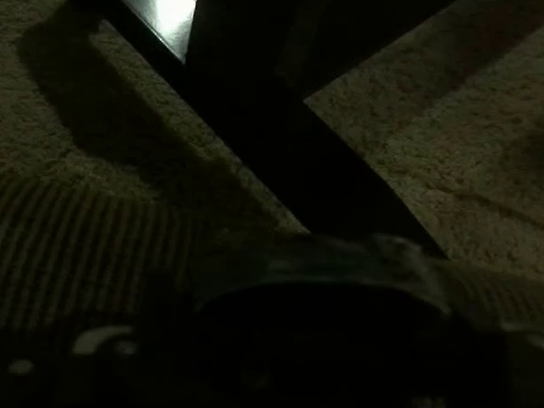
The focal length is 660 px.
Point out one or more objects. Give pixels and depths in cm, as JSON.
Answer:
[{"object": "black stand", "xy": [276, 99], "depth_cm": 67.5}]

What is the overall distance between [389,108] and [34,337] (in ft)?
2.434

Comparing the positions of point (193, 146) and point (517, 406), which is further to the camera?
point (193, 146)

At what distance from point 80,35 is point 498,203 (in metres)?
0.568

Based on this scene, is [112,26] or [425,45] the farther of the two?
[425,45]

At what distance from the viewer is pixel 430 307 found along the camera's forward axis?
6.12 inches

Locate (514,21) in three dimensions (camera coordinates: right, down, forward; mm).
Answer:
(346, -263, 1028)

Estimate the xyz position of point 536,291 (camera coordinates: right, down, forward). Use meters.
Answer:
(0.106, 0.036, 0.286)

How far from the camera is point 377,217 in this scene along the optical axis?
24.91 inches

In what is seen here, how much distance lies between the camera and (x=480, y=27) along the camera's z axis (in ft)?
3.303

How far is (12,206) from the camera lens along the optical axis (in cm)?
24.1

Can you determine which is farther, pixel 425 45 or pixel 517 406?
pixel 425 45

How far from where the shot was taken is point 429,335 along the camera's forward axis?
0.155m

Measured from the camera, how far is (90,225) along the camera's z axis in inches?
9.63

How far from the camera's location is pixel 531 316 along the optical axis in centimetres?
27.0

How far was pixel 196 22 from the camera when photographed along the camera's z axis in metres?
0.670

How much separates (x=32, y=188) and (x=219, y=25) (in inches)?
17.10

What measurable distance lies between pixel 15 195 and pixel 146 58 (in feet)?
1.847
